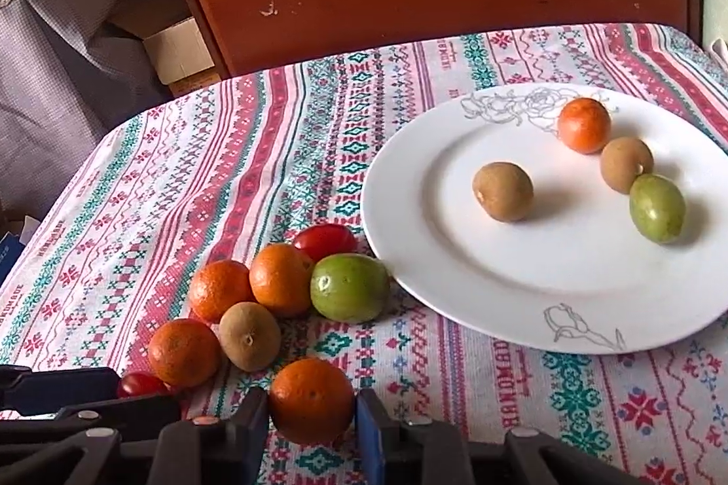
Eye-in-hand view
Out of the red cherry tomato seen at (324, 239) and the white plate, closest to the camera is the white plate.
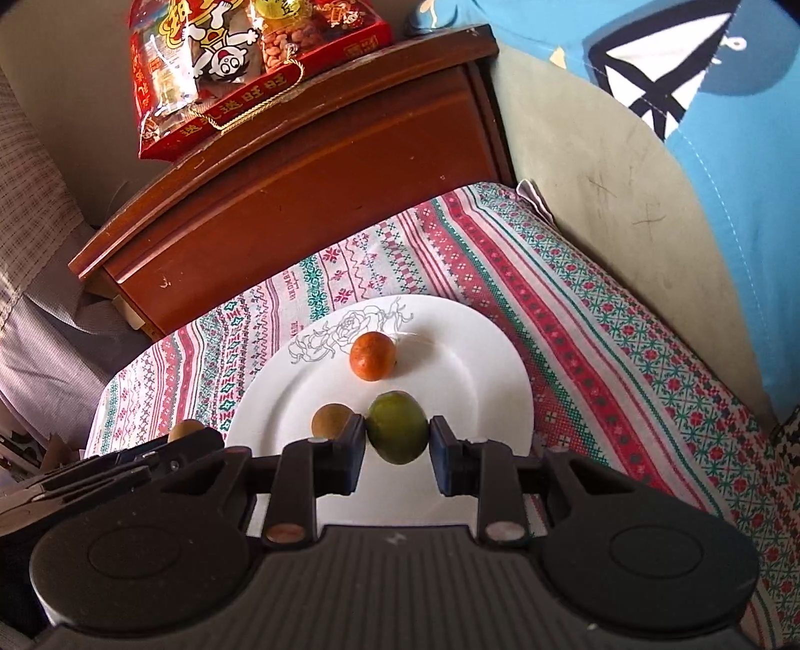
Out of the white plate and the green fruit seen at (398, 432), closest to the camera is the green fruit.
